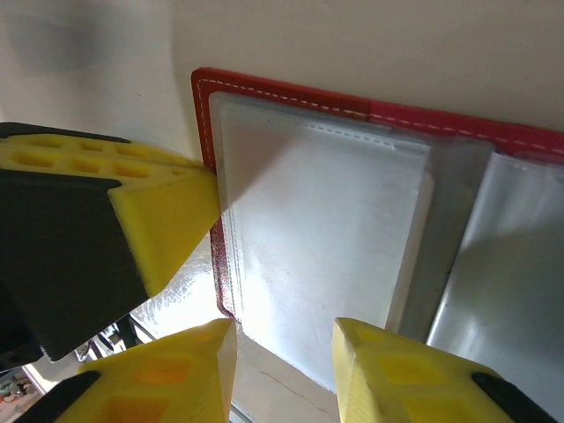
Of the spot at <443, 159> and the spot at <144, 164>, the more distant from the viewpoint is the spot at <144, 164>.
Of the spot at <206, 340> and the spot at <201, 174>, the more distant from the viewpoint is the spot at <201, 174>.
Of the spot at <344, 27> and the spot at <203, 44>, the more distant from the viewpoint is the spot at <203, 44>.
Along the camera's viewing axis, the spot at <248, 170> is 10.1 centimetres out.
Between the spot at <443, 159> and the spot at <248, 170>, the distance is 5.3 centimetres.
